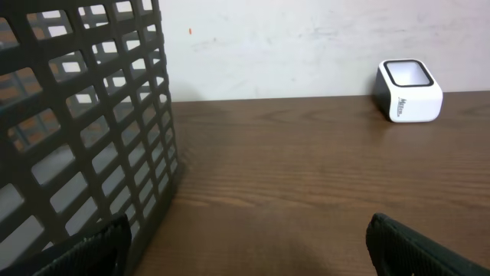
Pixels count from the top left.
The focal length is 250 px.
Is the grey basket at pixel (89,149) rightward of where the gripper currently is? True or false? False.
How far in the gripper's pointing direction does the grey basket lie beyond the fingertips? Approximately 7.1 cm.
